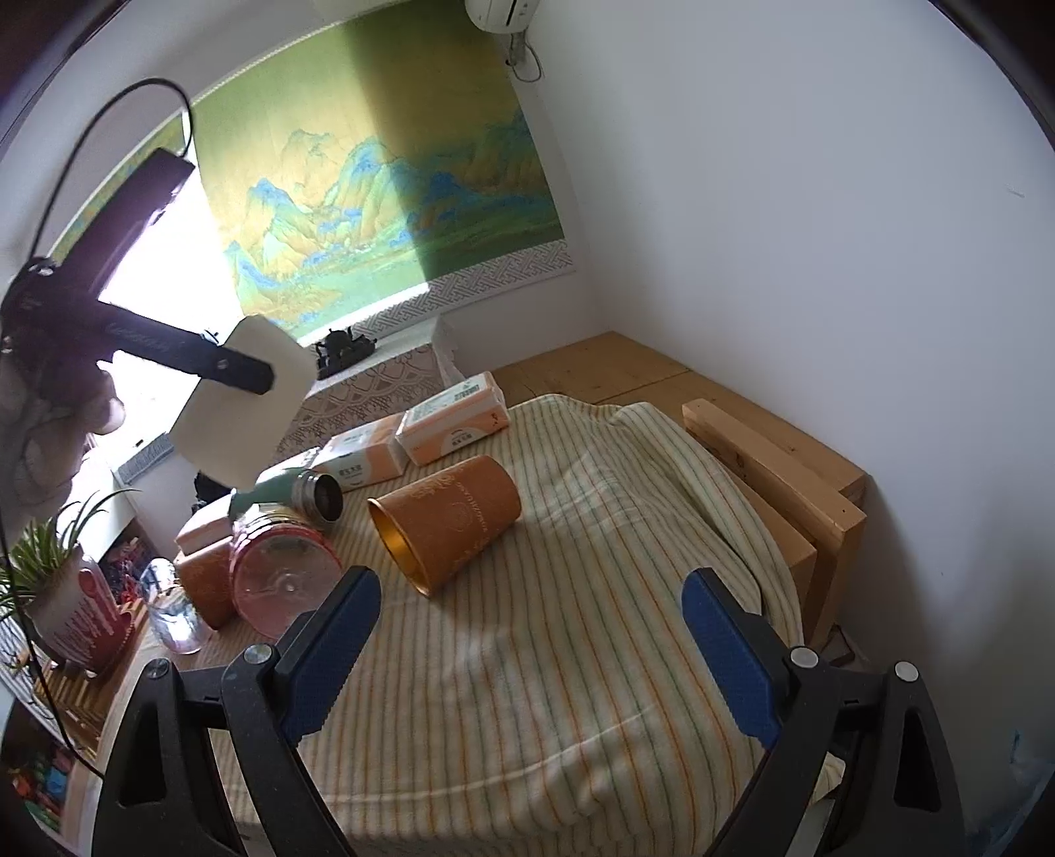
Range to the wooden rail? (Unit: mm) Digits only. 291
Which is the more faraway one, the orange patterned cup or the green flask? green flask
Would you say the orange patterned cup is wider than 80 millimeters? nope
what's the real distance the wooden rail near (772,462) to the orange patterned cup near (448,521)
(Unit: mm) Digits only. 256
